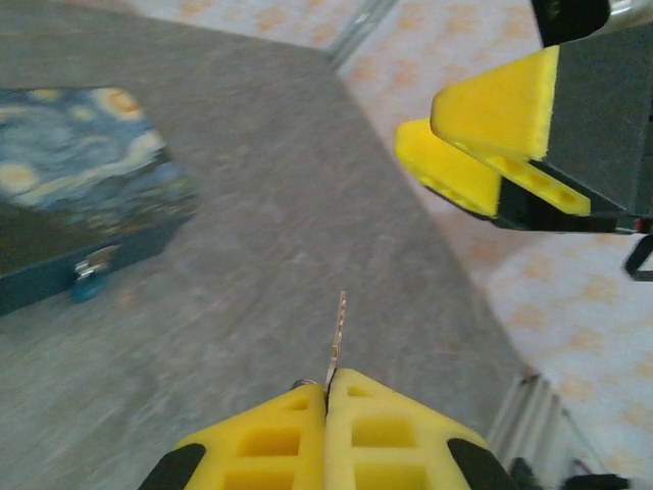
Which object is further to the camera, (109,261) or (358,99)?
(358,99)

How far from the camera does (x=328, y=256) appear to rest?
0.51 metres

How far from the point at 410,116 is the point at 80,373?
683 millimetres

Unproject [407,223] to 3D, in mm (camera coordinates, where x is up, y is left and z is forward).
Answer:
(39, -146, 681)

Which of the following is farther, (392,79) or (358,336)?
(392,79)

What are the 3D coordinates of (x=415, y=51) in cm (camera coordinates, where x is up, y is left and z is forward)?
(35.7, -17.3, 73.2)

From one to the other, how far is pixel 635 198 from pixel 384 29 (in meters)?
0.75

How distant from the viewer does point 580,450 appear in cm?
67.1

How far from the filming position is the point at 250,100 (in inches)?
22.39

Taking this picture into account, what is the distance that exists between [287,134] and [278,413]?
21.58 inches

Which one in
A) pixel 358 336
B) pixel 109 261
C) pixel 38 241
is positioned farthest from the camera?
pixel 358 336

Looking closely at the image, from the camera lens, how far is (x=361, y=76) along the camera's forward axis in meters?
0.81

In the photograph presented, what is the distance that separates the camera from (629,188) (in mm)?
123

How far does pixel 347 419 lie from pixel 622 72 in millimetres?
129

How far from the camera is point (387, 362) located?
48.8 centimetres

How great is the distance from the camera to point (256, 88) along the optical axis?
23.30 inches

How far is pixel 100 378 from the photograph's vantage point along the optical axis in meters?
0.29
